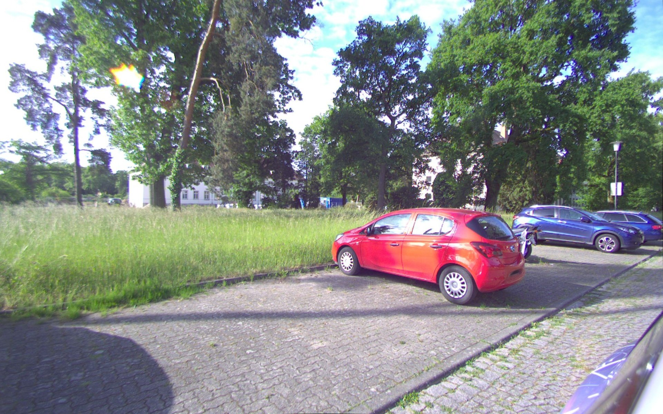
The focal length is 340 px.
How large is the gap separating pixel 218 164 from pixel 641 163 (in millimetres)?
66001

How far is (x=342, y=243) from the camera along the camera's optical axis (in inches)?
295

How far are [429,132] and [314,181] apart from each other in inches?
1105

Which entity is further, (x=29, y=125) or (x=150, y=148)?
(x=29, y=125)

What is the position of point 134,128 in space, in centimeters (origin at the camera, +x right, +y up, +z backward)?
(-1444, 540, -2569)

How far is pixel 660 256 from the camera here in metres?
11.5

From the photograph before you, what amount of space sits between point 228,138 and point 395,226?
53.6 ft

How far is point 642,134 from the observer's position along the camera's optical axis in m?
56.1

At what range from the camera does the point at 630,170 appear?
2079 inches

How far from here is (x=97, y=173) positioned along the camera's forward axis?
117 ft

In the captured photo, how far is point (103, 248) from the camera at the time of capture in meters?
6.10

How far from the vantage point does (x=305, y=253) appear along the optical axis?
814cm

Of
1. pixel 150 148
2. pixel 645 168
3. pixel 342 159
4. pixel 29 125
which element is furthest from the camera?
pixel 645 168

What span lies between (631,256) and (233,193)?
164 ft

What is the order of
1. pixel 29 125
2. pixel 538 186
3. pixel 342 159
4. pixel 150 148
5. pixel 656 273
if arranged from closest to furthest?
pixel 656 273 → pixel 150 148 → pixel 342 159 → pixel 29 125 → pixel 538 186

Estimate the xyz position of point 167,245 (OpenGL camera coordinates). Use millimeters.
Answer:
(-3063, -790, -6588)

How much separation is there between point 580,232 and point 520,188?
130 feet

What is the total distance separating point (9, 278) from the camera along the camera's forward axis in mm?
5012

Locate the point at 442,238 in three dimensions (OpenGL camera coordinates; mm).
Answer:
(1938, -581, -5757)

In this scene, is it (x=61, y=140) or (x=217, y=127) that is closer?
(x=217, y=127)

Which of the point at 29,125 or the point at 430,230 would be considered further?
the point at 29,125

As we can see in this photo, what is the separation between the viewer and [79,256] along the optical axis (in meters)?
5.78

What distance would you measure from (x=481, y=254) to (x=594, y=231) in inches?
401
